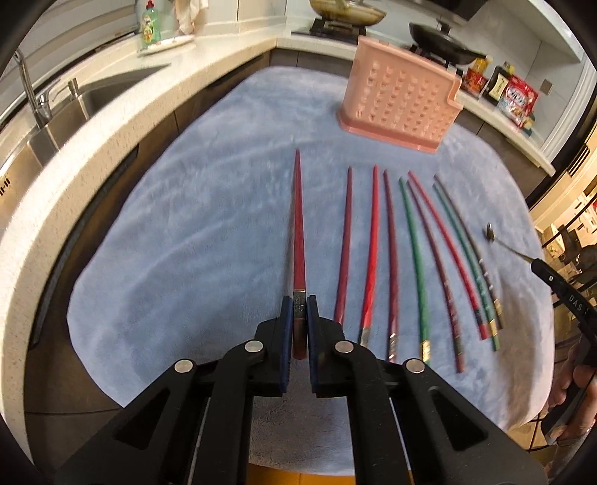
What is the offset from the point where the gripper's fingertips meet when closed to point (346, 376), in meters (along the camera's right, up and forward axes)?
(0.016, -0.011, -0.063)

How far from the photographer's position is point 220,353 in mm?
151

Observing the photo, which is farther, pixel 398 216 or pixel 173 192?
pixel 398 216

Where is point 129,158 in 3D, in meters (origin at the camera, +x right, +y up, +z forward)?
(-0.222, 0.109, 0.226)

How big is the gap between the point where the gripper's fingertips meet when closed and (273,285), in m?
0.057

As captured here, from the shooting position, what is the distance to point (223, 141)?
26.4 centimetres

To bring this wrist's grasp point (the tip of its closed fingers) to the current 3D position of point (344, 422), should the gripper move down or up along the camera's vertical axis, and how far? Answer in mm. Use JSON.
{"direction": "down", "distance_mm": 104}

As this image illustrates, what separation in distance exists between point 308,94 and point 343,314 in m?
0.388

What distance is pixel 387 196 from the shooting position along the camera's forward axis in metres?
0.251

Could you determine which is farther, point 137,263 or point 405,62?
point 405,62

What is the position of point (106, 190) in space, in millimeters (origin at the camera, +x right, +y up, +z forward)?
(-233, 62, 200)

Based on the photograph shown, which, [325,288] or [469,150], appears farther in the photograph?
[469,150]

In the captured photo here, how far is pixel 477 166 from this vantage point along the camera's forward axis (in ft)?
1.164

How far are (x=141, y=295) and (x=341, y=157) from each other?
0.269m

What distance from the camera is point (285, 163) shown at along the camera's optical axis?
25.5 centimetres

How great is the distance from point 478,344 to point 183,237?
0.324 m

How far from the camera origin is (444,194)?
27.9 cm

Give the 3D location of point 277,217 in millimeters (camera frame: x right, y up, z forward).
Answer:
(-21, 24, 216)

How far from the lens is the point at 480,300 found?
204 mm

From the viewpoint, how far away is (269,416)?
13.2cm

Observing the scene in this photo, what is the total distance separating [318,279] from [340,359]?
11.9 cm

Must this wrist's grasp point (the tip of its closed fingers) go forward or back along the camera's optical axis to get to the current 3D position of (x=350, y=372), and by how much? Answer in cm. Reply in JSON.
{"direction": "back", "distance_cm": 6.2}

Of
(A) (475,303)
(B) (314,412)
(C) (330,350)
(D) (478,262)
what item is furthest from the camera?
(D) (478,262)

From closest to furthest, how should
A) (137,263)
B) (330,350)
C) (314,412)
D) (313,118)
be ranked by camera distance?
(330,350), (314,412), (137,263), (313,118)

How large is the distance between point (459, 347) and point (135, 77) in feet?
2.252

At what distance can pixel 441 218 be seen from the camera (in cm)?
25.3

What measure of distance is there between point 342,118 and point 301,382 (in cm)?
34.5
